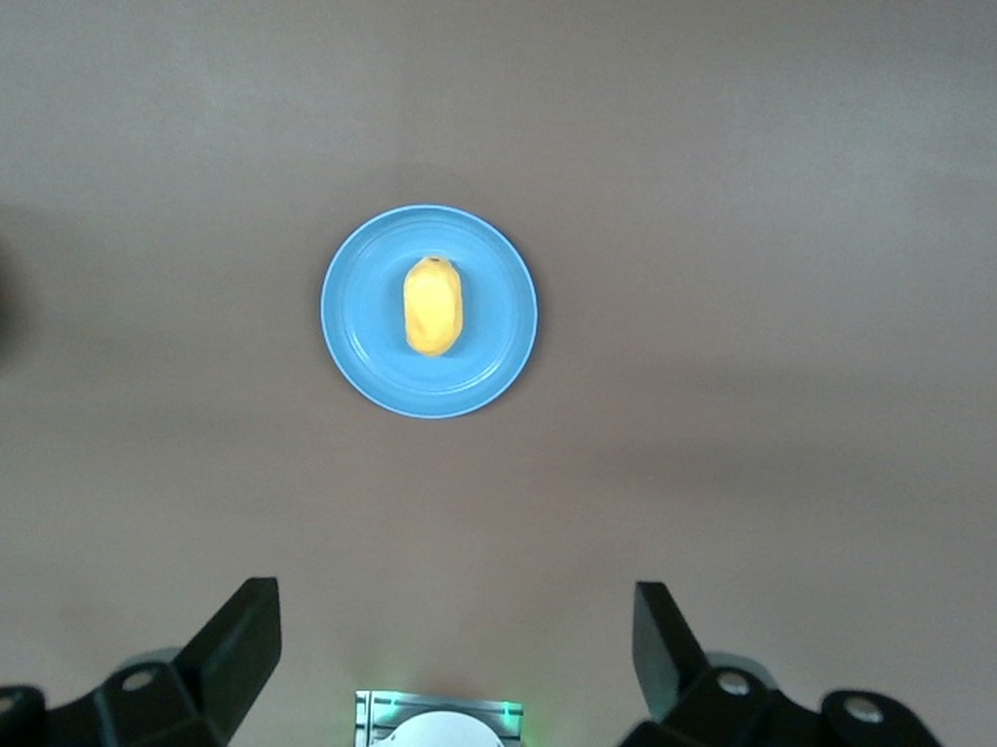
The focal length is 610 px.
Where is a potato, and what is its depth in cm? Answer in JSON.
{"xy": [435, 302], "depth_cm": 51.5}
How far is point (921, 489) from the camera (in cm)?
61.7
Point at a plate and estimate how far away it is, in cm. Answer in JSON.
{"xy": [360, 349], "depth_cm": 57.3}
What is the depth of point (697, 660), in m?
0.114
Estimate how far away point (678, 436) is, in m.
0.605
